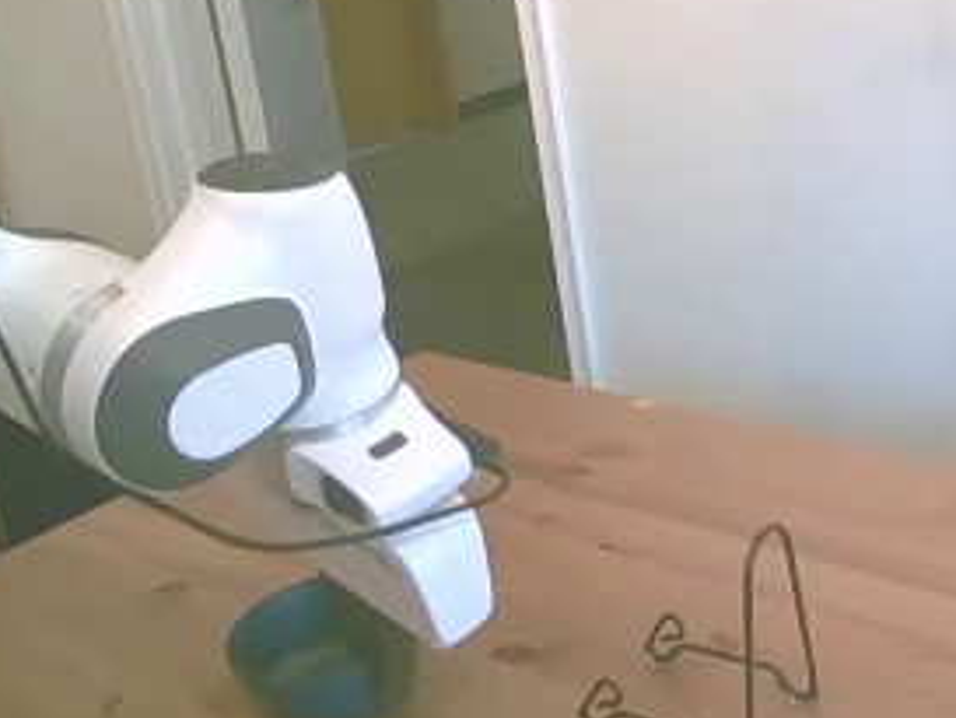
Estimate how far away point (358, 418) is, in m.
0.70
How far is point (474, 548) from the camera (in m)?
0.71
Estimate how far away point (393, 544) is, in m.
0.69
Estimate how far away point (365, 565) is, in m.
0.74
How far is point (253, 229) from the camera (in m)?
0.65
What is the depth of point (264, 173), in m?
0.67
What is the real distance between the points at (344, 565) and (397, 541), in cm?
9.1
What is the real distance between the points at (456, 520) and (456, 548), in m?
0.01
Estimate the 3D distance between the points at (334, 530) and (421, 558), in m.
0.09
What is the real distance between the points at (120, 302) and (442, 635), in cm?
23.7
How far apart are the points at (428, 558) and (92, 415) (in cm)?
18.3
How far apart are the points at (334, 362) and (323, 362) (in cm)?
0.6
